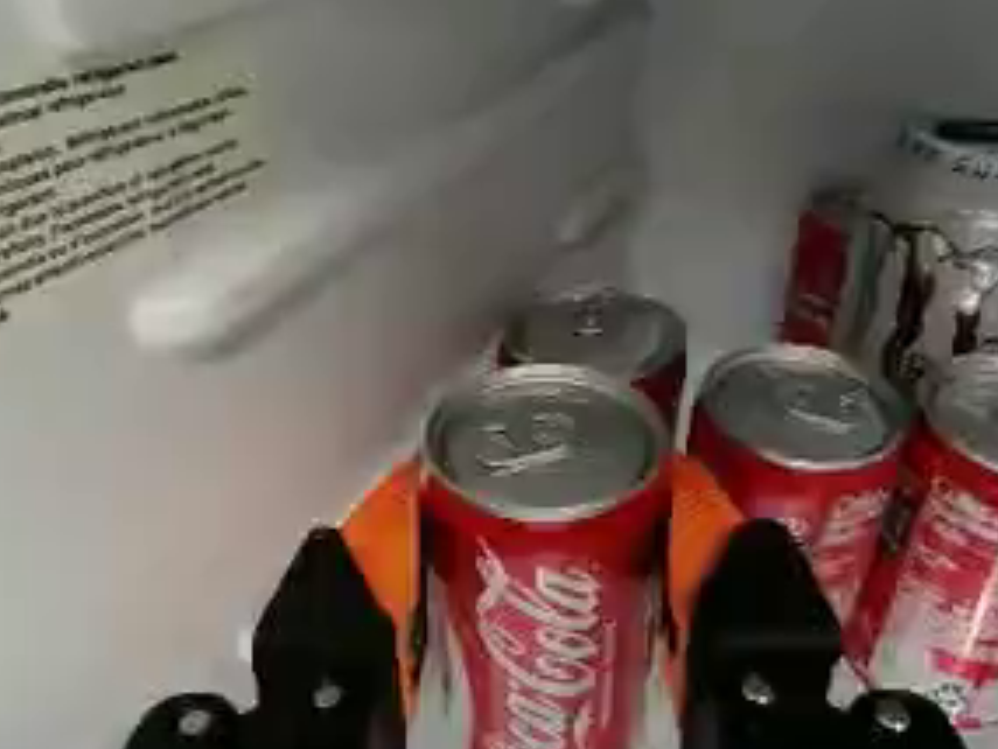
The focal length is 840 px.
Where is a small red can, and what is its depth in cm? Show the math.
Position in the image: (796, 428)
Opposite edges: (728, 353), (881, 521)
Size in the image = √((881 − 728)² + (521 − 353)²) = 227 px
Real size ≈ 6.1 cm
Distance = focal length × real size / size in the image = 840 × 6.1 / 227 = 22.6 cm
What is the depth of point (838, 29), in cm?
33.7
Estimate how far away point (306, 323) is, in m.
0.183
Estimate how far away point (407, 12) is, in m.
0.192
